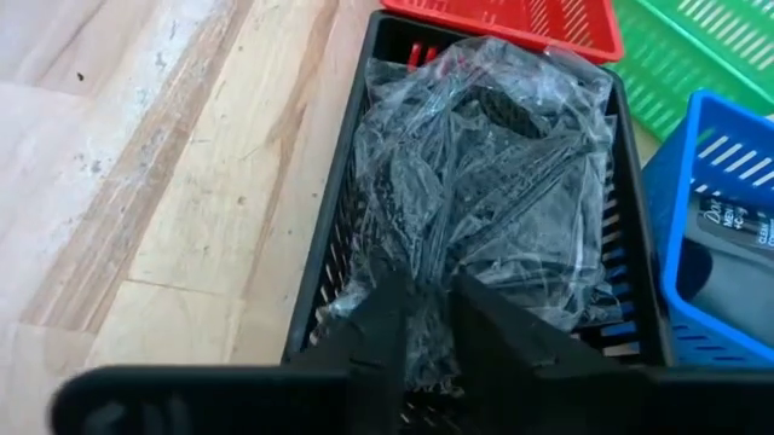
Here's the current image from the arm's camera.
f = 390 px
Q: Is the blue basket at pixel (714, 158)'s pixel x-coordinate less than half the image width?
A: no
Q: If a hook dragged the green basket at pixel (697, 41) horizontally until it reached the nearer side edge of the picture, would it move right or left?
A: right
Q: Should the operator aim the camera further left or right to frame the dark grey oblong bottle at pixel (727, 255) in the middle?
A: right
